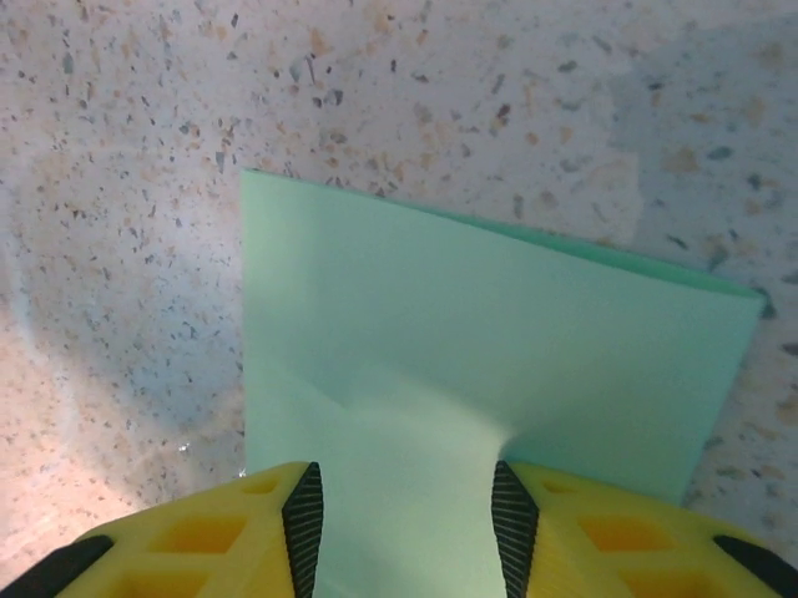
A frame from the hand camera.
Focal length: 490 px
Which way must you shift to be aligned with the paper at (499,312): left or right? Answer: right
Is moving up or moving down in the wrist cam view what aims the gripper at the paper at (499,312)? Answer: up
What is the depth value of the paper at (499,312)? Round it. Answer: around 0.08 metres
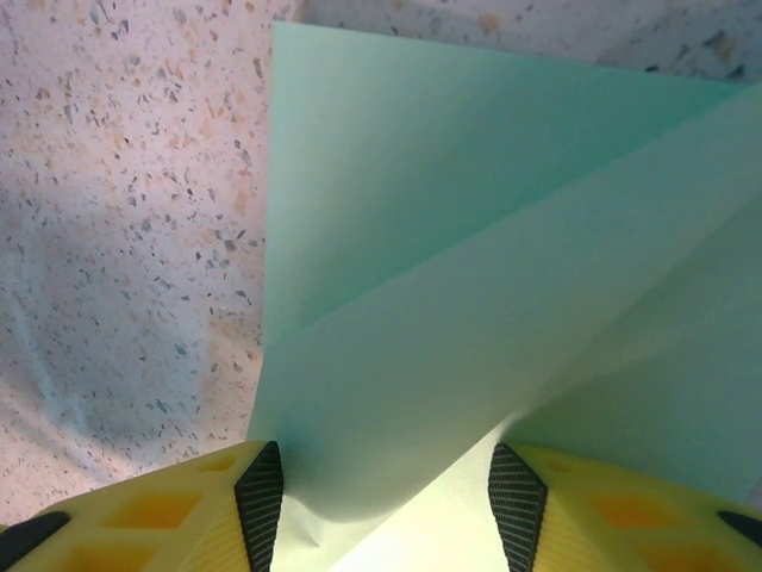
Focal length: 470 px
Which way must you shift to be aligned with the paper at (453,238): left or right? Answer: right
Is moving up or moving down in the wrist cam view what aims the gripper at the paper at (453,238)? Answer: up
What is the depth value of the paper at (453,238)? Round it. Answer: around 0.08 metres
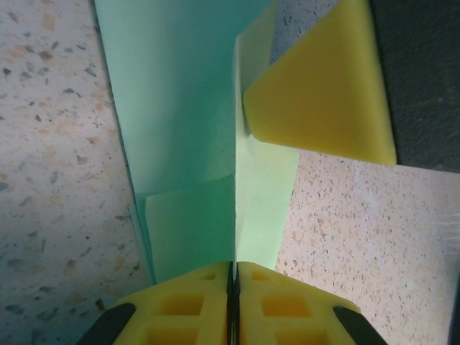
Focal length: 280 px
Which way must you shift to be aligned with the paper at (187,144): left or right? Answer: left
Is moving up or moving down in the wrist cam view what aims the gripper at the paper at (187,144)? Answer: up
What is the depth value of the paper at (187,144)? Round it. Answer: around 0.11 metres
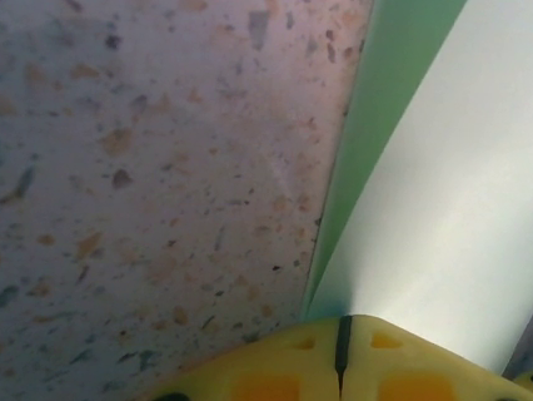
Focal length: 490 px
Which way must you shift to be aligned with the paper at (509,138): left or right? Answer: right
Is moving up or moving down in the wrist cam view what aims the gripper at the paper at (509,138)? Answer: up
What is the depth value of the paper at (509,138)? Round it. Answer: around 0.10 metres
